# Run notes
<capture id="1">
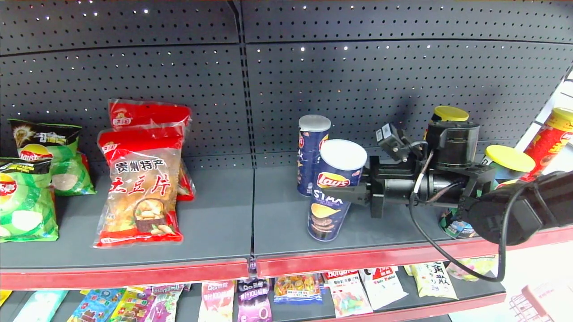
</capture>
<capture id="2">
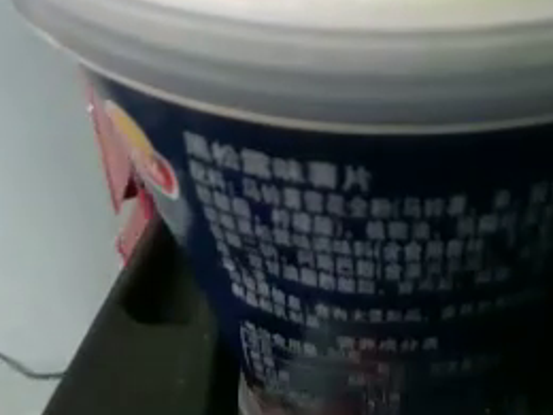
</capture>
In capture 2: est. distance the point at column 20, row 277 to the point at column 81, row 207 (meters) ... 0.17
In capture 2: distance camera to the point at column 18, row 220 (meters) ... 1.41
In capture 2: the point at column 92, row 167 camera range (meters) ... 1.45
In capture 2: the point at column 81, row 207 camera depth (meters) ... 1.41
